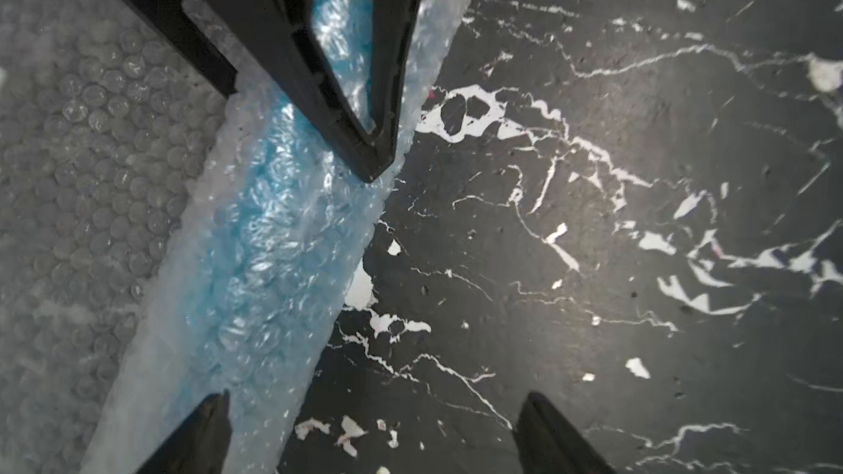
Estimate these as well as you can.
L/R offset from the jaws to the bubble wrap located at (x=117, y=267) (millimeters) = left by 119
fingers to the bubble wrap located at (x=117, y=267) forward along the tool axis (millimeters) = 89
